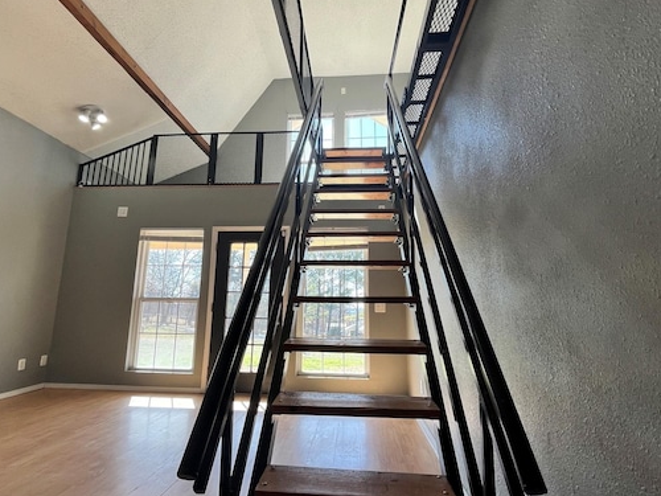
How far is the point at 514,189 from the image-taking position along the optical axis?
1351 millimetres

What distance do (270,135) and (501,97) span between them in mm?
5687

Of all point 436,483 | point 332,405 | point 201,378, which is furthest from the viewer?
point 201,378

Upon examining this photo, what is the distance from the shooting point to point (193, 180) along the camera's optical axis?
6493mm

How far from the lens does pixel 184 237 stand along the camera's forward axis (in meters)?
5.04

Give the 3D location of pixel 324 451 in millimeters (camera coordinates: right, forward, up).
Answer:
(-45, 2743, -1540)

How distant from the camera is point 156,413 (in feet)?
12.0

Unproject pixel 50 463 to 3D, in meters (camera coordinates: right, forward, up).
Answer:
(-1.90, 2.45, -1.46)

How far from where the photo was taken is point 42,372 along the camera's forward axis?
456cm

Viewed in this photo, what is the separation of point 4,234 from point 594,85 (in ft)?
17.8

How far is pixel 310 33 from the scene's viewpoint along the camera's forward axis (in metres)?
5.75

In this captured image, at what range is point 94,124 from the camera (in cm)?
443

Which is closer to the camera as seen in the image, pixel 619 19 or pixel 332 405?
pixel 619 19

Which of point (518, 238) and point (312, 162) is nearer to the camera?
point (518, 238)

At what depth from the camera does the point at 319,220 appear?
4.94 meters

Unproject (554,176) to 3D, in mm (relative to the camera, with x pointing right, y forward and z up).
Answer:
(671, 1086, 214)

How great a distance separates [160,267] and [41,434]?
235 centimetres

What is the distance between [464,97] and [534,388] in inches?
56.5

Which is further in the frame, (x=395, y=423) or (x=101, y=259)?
(x=101, y=259)

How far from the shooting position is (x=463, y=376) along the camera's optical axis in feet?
6.79

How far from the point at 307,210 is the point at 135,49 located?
3064 mm

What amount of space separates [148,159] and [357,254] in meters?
3.55

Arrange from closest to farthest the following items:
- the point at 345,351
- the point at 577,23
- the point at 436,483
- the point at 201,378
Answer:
1. the point at 577,23
2. the point at 436,483
3. the point at 345,351
4. the point at 201,378
